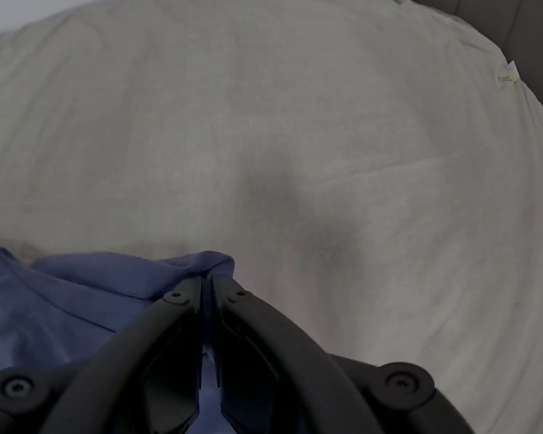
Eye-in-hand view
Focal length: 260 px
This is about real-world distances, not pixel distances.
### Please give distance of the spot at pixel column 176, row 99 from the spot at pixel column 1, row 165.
213 millimeters

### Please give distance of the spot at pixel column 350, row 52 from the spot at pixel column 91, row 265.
361 millimeters

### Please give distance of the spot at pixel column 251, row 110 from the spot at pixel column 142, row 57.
182 millimeters

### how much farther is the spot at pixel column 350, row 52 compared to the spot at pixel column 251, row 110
60 millimeters

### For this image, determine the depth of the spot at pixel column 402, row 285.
173 millimeters

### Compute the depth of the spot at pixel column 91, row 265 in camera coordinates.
152 millimeters

